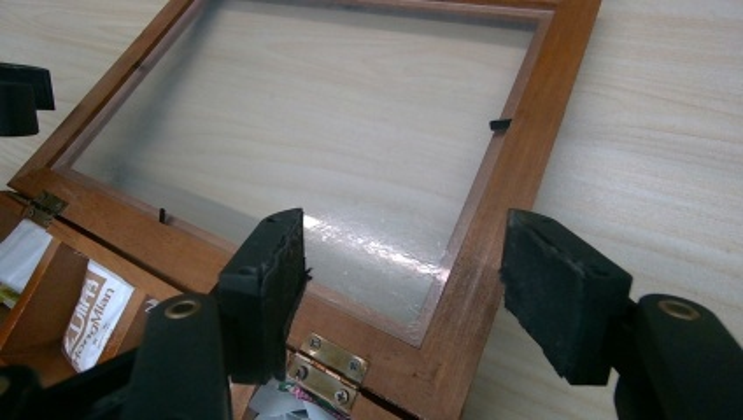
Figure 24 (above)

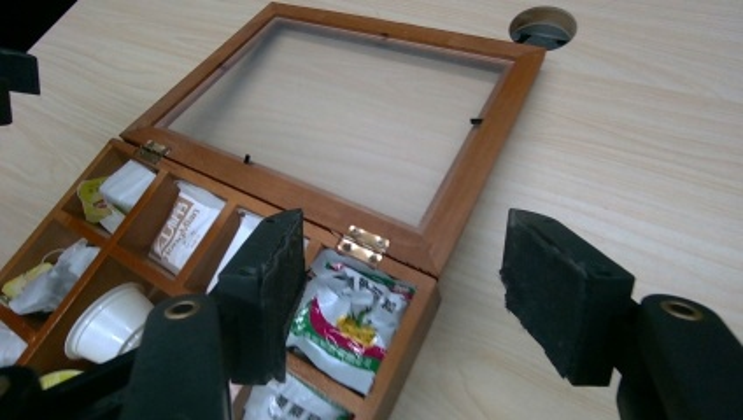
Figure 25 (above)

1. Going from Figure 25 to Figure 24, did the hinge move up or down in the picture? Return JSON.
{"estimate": "down"}
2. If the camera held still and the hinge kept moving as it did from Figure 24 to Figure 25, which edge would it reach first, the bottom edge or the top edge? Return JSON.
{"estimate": "the top edge"}
